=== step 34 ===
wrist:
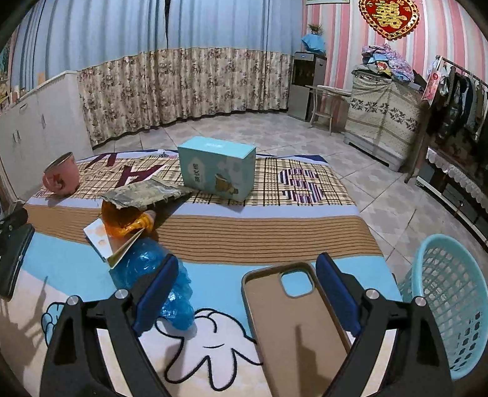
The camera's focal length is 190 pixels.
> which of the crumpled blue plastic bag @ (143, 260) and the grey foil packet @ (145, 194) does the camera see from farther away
the grey foil packet
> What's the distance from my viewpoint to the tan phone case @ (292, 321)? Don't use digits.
six inches
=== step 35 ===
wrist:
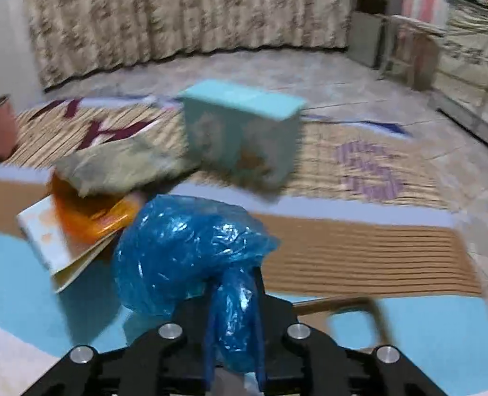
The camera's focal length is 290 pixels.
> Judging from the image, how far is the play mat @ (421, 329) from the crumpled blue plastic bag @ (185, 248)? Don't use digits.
seven inches
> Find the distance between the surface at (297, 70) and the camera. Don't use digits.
eighty inches
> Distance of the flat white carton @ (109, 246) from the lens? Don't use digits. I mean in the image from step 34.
eight inches
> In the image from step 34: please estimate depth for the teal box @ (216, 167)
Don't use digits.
ten inches
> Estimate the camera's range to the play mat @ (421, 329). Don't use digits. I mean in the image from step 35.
six inches
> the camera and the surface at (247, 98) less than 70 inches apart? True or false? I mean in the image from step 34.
false
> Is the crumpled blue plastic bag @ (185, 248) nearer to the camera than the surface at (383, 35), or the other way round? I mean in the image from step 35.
the crumpled blue plastic bag @ (185, 248)
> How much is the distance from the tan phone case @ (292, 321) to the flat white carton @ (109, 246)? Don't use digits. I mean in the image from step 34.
nine inches
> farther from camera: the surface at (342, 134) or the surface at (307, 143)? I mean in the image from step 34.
the surface at (342, 134)
